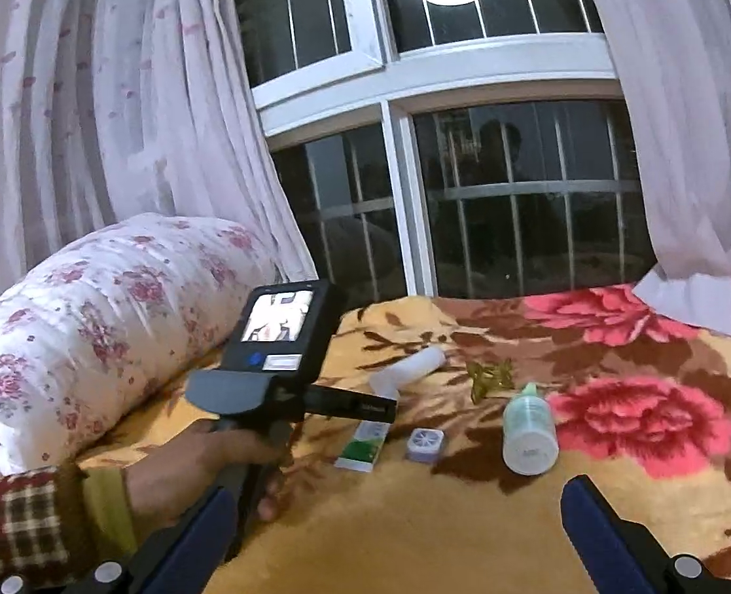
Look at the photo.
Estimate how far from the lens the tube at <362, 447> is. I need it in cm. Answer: 35.6cm
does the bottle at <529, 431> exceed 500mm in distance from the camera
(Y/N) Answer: N
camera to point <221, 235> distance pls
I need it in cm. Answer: 76.4cm
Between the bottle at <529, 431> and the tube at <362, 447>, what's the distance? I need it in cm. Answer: 15.6cm
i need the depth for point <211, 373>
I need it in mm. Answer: 248mm
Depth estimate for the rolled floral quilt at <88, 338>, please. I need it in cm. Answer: 43.6cm
